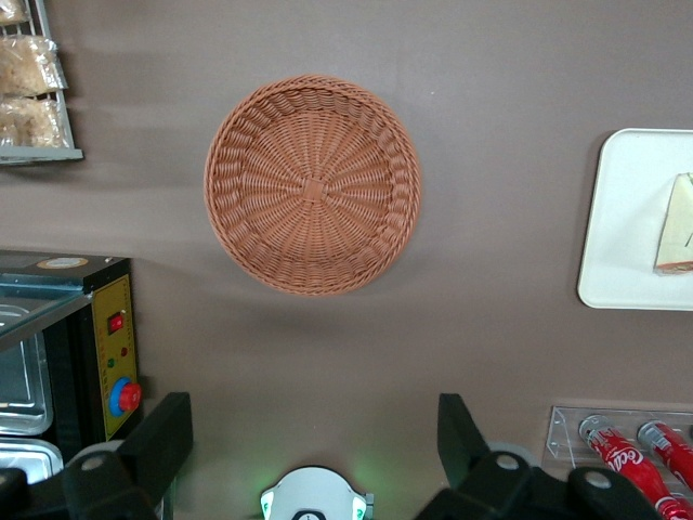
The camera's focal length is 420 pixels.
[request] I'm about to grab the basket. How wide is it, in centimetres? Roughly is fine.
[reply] 29 cm
